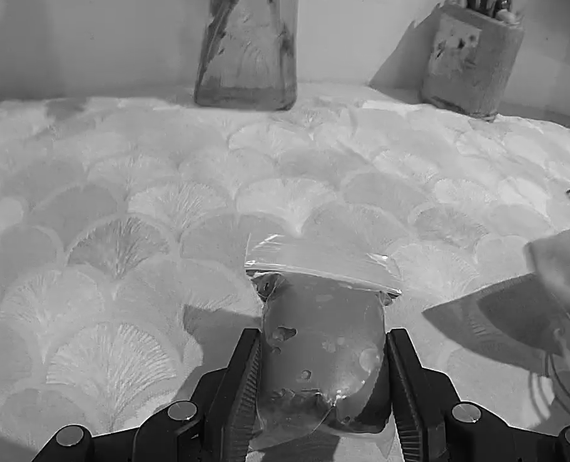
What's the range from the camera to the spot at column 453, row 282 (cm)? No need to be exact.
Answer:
19 centimeters
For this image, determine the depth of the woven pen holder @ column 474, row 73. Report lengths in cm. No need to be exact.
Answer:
33 centimeters
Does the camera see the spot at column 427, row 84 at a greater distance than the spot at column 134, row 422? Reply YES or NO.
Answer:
YES
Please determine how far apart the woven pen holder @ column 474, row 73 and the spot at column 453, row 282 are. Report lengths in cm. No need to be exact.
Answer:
26 centimeters
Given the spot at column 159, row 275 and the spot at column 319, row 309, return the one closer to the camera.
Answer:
The spot at column 319, row 309
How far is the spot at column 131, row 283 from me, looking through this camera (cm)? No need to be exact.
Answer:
17 centimeters
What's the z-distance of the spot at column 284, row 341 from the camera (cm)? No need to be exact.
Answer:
10 centimeters
